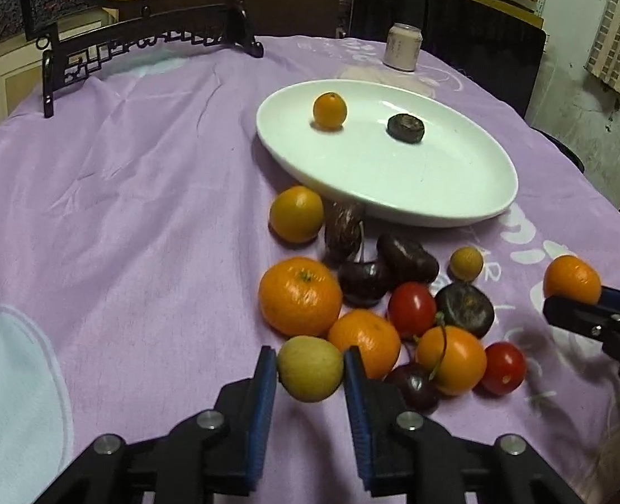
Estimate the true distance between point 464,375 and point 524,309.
~4.3 inches.

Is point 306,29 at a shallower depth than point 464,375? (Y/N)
N.

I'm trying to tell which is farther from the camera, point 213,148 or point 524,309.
Point 213,148.

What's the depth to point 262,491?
~4.9 inches.

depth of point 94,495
~1.6 inches.

